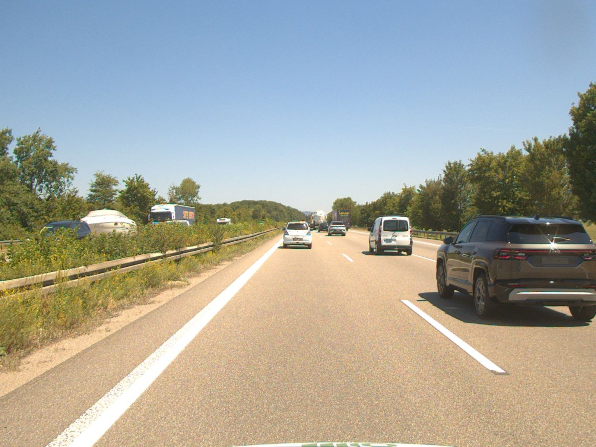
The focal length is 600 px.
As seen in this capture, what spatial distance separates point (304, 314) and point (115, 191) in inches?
2917

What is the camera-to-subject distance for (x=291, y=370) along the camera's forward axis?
6276 millimetres

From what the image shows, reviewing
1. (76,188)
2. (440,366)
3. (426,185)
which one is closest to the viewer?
(440,366)

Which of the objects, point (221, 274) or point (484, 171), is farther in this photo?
point (484, 171)

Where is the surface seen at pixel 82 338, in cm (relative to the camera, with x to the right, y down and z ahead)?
(-282, 144, 797)

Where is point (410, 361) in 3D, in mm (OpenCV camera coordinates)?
(1250, 1471, 6675)

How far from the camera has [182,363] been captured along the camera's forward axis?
6.60 m

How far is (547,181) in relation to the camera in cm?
4357

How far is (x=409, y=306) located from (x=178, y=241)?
8.20m

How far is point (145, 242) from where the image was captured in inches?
573

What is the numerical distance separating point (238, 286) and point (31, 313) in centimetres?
724

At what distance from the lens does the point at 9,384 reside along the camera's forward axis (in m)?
5.81

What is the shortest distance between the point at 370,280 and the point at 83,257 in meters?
8.02

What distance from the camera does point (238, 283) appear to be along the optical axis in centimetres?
1492

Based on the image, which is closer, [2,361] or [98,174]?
[2,361]

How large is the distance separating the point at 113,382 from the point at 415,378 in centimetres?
295

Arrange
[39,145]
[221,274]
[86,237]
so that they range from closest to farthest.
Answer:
[86,237] → [221,274] → [39,145]

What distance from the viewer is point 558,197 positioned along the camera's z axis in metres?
43.0

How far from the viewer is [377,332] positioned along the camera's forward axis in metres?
8.55

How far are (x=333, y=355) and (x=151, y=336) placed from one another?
2.52 metres

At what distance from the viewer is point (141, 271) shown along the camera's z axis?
1350 centimetres

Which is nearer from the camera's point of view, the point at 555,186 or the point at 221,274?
the point at 221,274

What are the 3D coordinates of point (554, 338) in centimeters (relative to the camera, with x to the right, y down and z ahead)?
(346, 148, 803)
